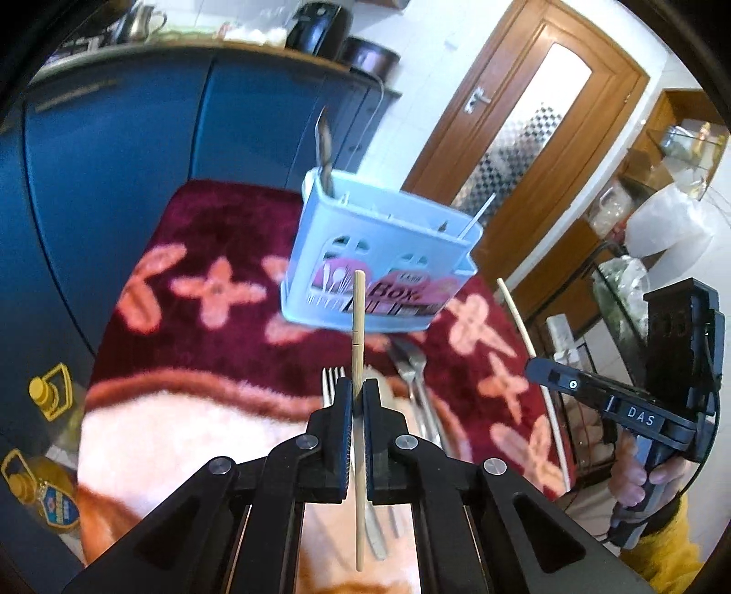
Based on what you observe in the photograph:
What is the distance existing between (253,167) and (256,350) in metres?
0.703

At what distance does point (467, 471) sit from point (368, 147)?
5.705 ft

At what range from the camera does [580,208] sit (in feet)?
3.708

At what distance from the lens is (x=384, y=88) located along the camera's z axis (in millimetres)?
1037

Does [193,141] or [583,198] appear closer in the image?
[193,141]

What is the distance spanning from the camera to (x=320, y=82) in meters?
0.664

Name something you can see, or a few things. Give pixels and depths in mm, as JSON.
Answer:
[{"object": "red flowered cloth", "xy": [219, 238], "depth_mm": 321}, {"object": "wooden door", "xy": [526, 137], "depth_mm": 1105}, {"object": "metal spoon", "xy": [325, 137], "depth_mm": 198}, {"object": "wooden chopstick", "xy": [359, 320], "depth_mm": 124}, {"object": "light blue utensil box", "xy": [379, 256], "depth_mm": 239}]

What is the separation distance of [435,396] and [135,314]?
0.315m

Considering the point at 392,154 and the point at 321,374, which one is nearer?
the point at 321,374

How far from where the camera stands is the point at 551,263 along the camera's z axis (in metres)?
1.254

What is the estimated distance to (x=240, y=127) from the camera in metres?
0.548

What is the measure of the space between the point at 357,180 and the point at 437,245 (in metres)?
0.094

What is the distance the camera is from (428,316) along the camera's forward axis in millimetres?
340

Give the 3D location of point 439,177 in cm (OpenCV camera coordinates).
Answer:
(45.6, -77.8, 144.1)

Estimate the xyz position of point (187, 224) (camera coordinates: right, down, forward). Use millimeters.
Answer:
(-230, -119, 312)

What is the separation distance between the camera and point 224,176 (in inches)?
24.74

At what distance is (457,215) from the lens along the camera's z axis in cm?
29.4

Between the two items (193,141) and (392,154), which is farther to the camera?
(392,154)
